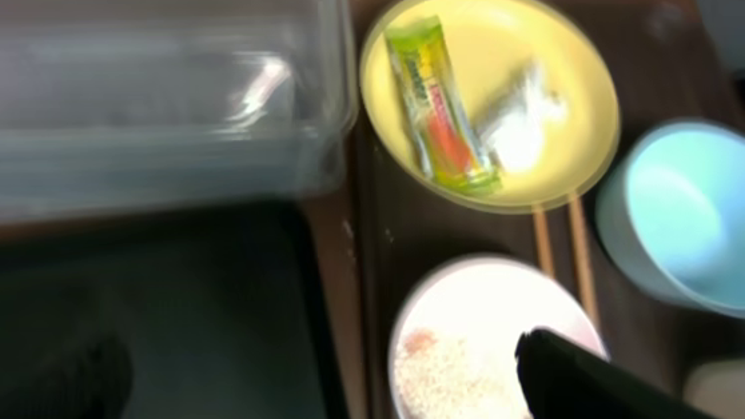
fingertips to the rice along approach axis	117 millimeters.
fingertip-to-rice lateral offset	85 millimeters to the right.
the blue bowl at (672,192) lateral position vs fingertips	257 millimeters to the right.
fingertip aim correction toward the yellow plate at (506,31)	148 millimeters to the right; 42 millimeters up.
axial distance tip to the blue bowl	213 millimeters.
the yellow plate forward offset from the jaw tips along the tool axis	298 millimeters.
